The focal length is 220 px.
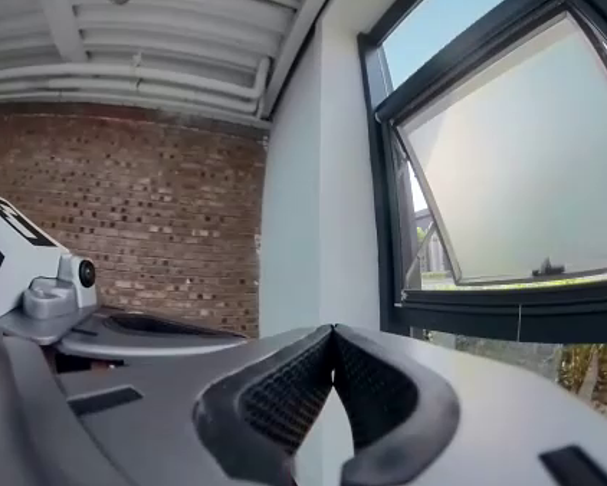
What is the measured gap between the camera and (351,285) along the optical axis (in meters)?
0.710

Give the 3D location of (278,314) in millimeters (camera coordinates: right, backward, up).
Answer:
(-131, -1099, -360)

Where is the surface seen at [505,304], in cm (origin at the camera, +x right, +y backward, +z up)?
(46.2, -37.7, -15.9)

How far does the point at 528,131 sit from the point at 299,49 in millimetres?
1476

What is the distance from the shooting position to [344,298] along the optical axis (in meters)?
0.693

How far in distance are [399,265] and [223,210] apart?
138.5 centimetres

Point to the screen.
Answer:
(540, 171)

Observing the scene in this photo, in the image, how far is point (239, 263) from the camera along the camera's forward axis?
1668 millimetres

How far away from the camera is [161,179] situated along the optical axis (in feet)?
4.956

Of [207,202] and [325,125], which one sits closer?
[325,125]

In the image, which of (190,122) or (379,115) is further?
(190,122)

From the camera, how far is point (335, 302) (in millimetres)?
679

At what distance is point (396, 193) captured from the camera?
2.472ft

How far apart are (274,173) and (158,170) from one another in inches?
36.41

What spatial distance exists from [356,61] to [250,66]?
3.558 ft

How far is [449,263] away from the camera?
0.835 metres

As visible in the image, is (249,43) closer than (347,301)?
No

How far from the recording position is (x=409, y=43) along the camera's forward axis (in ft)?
2.487
